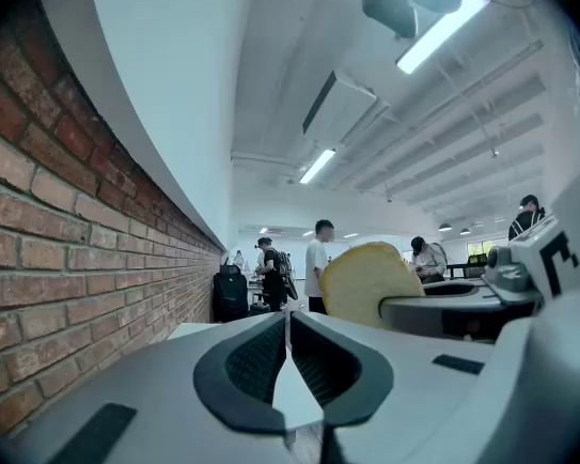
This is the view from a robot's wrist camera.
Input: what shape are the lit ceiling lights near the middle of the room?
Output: long and straight, like bars
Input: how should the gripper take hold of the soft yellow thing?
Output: gently, without squashing it
Input: Any idea how far the bread located at 367,280 is from the point at 188,313 (m)?
Output: 1.294 m
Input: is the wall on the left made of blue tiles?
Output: no, the lower part of that wall is reddish-brown brick.
